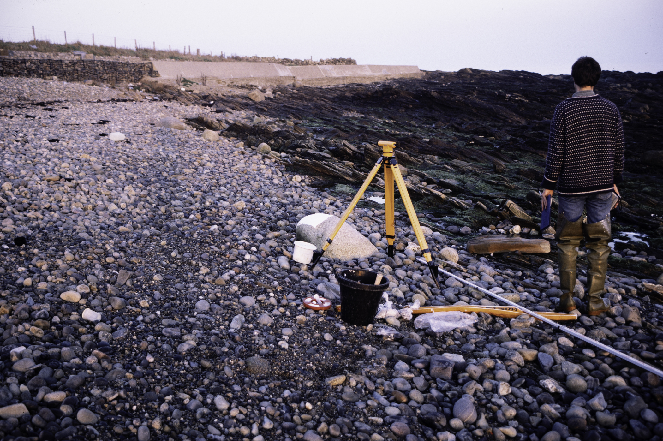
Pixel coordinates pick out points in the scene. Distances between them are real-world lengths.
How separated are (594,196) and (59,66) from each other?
2766 cm

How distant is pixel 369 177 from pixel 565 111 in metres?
2.01

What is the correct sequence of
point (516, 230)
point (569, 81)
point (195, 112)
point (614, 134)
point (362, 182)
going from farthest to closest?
point (569, 81) > point (195, 112) > point (362, 182) > point (516, 230) > point (614, 134)

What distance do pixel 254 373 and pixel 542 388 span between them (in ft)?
7.39

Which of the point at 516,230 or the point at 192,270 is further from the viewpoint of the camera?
the point at 516,230

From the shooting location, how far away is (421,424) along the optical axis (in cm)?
277

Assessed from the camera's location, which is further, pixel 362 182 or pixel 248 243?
pixel 362 182

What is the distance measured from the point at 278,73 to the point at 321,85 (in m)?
4.96

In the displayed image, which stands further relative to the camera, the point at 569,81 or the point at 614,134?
the point at 569,81

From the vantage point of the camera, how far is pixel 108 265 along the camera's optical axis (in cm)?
441

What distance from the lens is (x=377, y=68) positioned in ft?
167

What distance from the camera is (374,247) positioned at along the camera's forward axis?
571 centimetres

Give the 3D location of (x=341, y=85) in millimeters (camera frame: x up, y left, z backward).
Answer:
(13482, -961, -39906)

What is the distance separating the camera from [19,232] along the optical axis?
15.6 ft

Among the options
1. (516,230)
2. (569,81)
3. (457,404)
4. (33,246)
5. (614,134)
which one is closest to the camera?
(457,404)

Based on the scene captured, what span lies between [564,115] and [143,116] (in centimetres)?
1467

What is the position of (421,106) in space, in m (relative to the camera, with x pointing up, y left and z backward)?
(7.29, -5.71, -25.50)

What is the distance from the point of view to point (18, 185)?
20.8ft

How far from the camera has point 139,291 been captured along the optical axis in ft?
13.3

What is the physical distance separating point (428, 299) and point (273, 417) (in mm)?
2419

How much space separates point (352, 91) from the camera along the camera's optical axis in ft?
98.7

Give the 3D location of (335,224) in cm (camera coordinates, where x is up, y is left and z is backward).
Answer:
(-5, -5, -553)

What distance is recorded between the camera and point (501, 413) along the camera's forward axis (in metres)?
2.84
